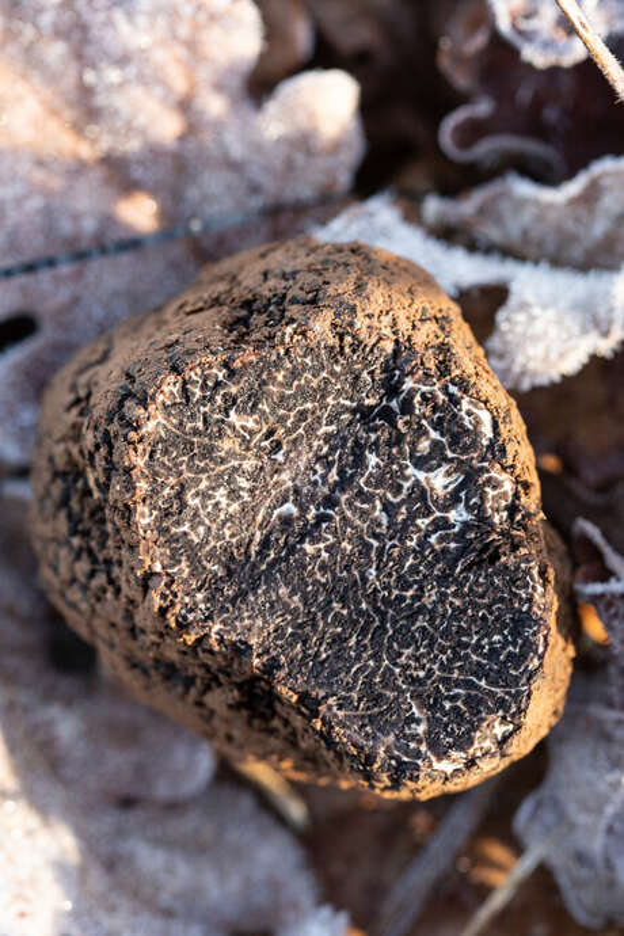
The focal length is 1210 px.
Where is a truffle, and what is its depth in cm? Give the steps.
Location: (309, 522)
Edges: (134, 319), (513, 758)
Size in pixels = √((513 - 134)² + (758 - 319)²) = 580 px
Real size ≈ 5.5 cm
Depth = focal length × real size / size in pixels = 1210 × 5.5 / 580 = 11.5 cm
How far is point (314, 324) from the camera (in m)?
0.114
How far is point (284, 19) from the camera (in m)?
0.149
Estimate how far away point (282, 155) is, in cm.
14.5
